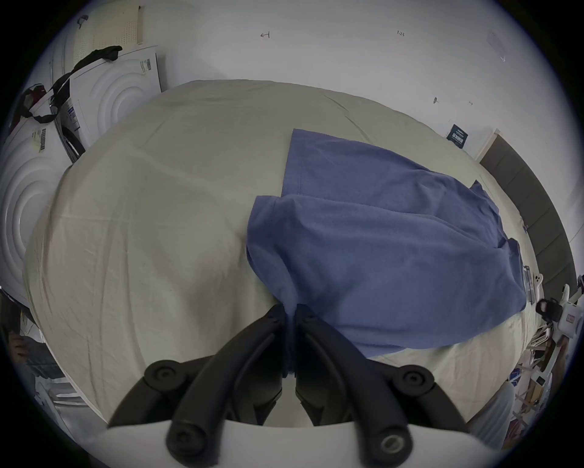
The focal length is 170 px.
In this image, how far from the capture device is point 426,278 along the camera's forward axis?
0.151 meters

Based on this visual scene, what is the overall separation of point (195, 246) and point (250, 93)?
509 millimetres

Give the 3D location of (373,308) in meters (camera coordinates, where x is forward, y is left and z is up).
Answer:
(0.134, -0.072, -0.065)

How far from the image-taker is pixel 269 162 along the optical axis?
20.4cm

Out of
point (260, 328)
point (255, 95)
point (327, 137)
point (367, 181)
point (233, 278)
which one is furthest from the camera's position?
point (255, 95)

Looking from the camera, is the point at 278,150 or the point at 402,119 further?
the point at 402,119

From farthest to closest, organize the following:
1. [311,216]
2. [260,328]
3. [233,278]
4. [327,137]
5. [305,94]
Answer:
[305,94], [327,137], [311,216], [233,278], [260,328]

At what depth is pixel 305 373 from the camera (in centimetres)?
7.8

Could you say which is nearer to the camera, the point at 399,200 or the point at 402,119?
the point at 399,200

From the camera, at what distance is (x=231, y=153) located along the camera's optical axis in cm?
20.8

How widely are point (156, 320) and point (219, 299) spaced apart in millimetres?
60

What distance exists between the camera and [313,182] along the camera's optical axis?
0.193m

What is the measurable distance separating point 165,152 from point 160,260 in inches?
7.54

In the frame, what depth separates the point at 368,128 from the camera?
13.11 inches

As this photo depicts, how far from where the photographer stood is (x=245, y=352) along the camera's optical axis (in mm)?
64

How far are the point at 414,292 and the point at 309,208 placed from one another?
143mm

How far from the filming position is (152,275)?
0.378 feet

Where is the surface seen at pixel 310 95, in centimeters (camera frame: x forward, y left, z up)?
(45.0, -6.0, 46.5)

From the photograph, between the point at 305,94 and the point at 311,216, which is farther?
the point at 305,94

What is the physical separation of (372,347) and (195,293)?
0.506 ft

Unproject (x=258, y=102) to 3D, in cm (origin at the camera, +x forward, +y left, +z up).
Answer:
(34.2, 8.5, 33.0)

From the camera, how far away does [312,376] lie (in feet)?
0.232

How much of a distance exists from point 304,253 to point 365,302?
71mm
